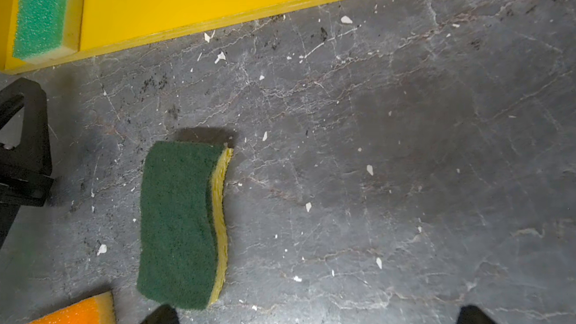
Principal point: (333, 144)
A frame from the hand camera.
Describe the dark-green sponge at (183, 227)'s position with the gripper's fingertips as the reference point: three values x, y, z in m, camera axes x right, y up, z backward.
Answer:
(-0.096, -0.002, -0.119)
